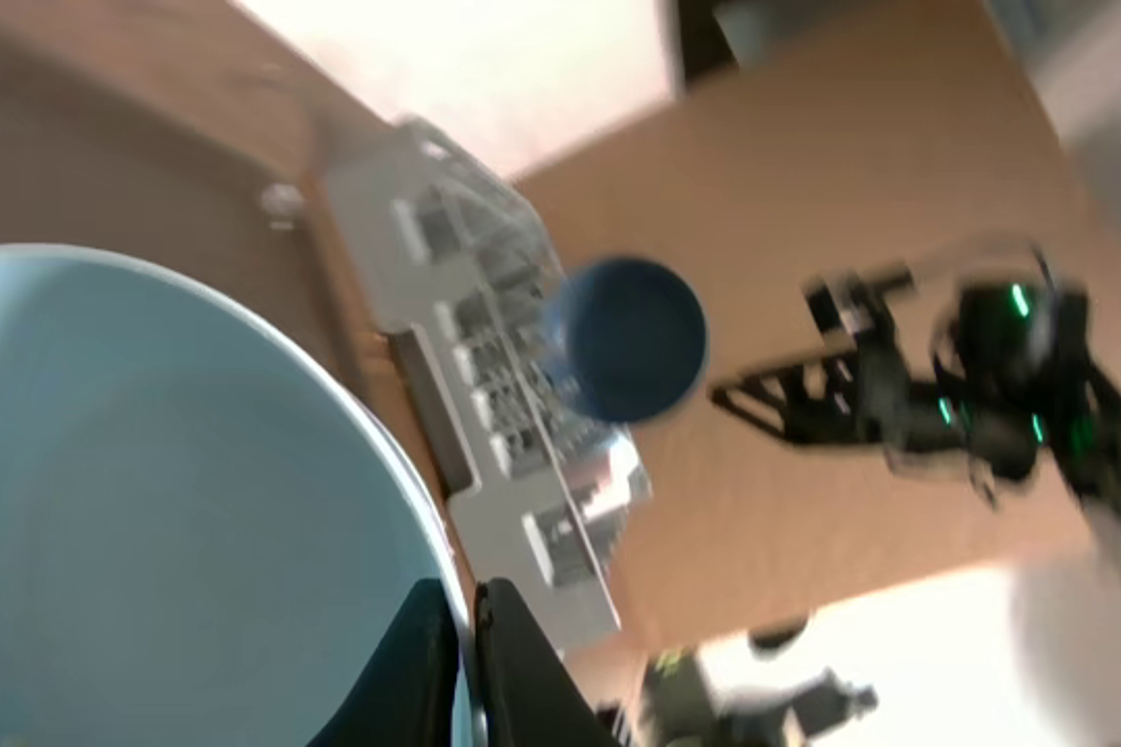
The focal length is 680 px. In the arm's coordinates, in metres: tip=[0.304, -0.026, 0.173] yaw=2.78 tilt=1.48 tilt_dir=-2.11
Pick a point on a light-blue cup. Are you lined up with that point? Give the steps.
Light-blue cup: at (121, 538)
Spot straight below the gripper: (80, 725)
Offset right in the image ≈ -0.018 m (as if seen from straight overhead; perspective puts the point's pixel right of the landing spot)
Offset up in the image ≈ 0.024 m
Image right, in the arm's axes = (cos(yaw), sin(yaw)) = (cos(2.78), sin(2.78)) = (-0.935, 0.354)
Image up, in the arm's axes = (-sin(yaw), cos(yaw)) = (-0.354, -0.935)
Move = offset right * image right + offset up * image up = -0.018 * (-0.935, 0.354) + 0.024 * (-0.354, -0.935) = (0.008, -0.029) m
Goal = tip + move = (0.304, -0.026) + (0.008, -0.029) = (0.312, -0.055) m
Distance to move = sqrt(0.008^2 + (-0.029)^2) = 0.030 m
Lined up (within 0.02 m)? 0.030 >= 0.02, so no
